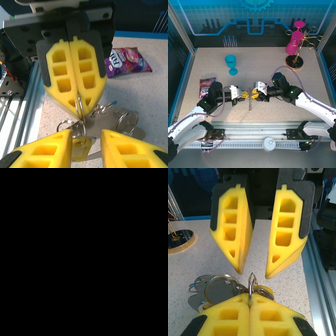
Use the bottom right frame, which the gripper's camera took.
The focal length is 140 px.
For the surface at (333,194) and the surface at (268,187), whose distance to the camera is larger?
the surface at (333,194)

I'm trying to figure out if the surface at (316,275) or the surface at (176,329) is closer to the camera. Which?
the surface at (176,329)

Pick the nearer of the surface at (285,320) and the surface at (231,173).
the surface at (285,320)

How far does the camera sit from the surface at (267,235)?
about 54.9 cm

